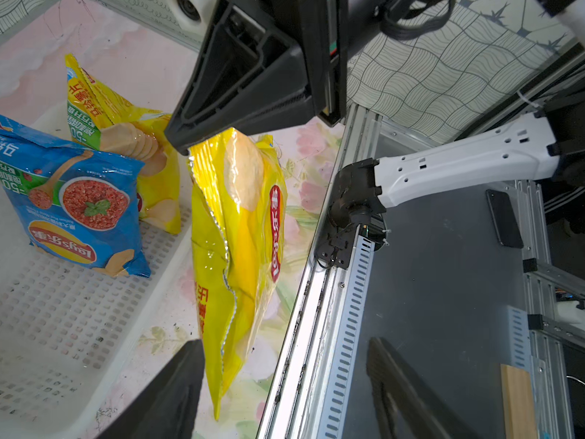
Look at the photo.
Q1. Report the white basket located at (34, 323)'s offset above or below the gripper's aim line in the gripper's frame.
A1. down 19.8 cm

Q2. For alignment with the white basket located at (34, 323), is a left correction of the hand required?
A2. yes

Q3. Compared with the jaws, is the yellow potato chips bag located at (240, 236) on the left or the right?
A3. left

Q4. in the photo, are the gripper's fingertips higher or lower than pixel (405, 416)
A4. higher

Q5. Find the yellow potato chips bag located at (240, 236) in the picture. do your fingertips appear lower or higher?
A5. lower

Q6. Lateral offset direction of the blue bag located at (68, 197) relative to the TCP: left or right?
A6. left

